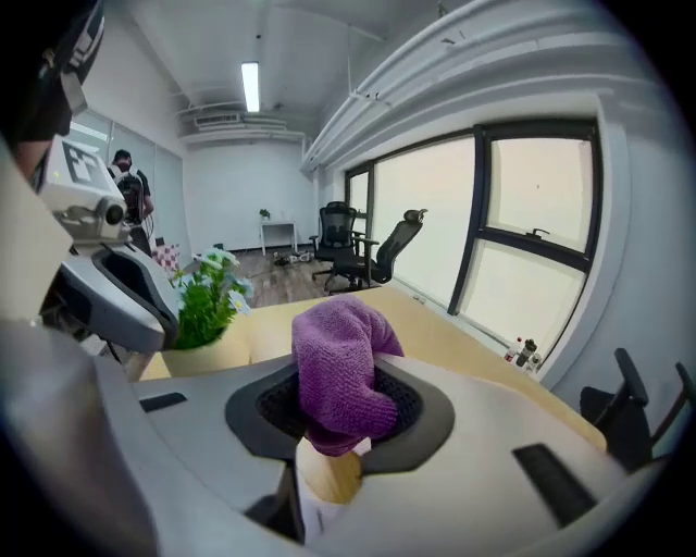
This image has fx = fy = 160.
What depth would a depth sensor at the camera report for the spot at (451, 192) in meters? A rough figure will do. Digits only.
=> 1.3
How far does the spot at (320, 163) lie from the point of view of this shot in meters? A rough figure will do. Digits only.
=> 3.1
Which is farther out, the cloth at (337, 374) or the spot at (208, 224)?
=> spot at (208, 224)
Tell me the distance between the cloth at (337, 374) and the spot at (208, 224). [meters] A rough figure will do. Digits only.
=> 4.5
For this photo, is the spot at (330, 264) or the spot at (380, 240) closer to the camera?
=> spot at (380, 240)
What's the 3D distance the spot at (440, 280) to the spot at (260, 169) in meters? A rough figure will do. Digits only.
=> 4.1
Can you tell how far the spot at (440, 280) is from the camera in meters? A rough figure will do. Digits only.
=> 1.6
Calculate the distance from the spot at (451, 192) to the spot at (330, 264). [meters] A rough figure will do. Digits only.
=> 2.2
